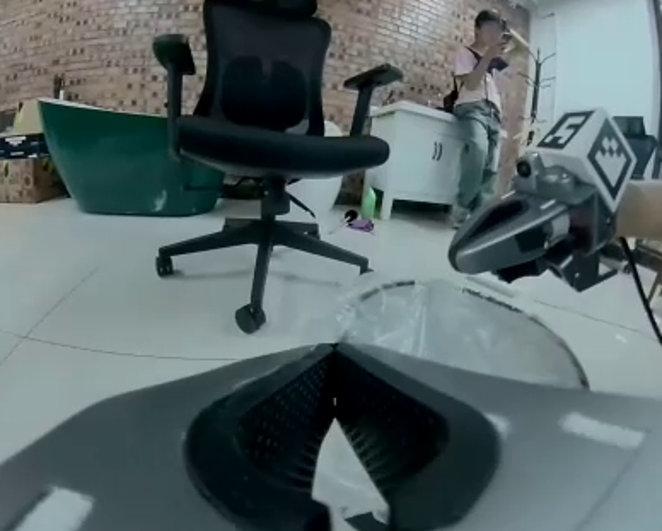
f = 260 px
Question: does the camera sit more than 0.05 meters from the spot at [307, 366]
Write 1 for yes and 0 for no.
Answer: 1

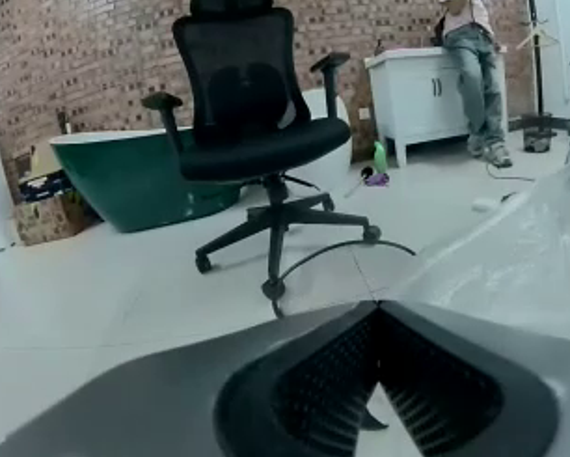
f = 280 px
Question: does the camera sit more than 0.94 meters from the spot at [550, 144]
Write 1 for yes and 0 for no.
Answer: 1

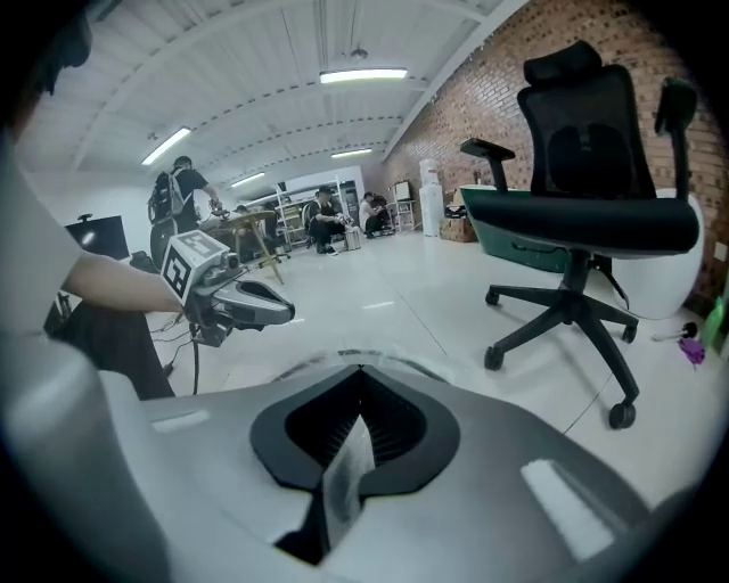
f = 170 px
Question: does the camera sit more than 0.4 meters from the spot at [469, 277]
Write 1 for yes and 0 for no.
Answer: 1

